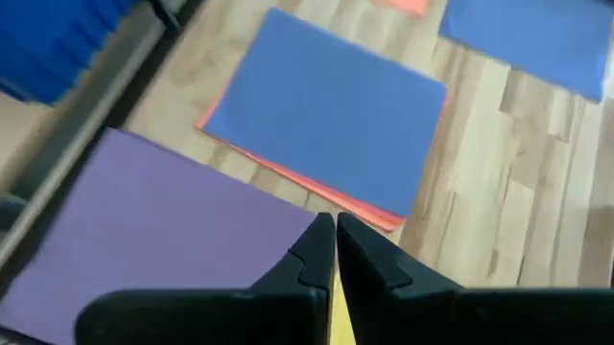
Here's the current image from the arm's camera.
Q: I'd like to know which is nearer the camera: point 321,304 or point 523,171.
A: point 321,304
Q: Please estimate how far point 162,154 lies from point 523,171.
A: 531 millimeters
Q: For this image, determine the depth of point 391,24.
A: 511 millimeters
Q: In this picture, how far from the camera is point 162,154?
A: 406 millimeters
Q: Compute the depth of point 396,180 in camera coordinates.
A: 445 millimeters
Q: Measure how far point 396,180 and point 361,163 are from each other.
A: 57 millimeters
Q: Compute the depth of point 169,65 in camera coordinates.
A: 442 millimeters
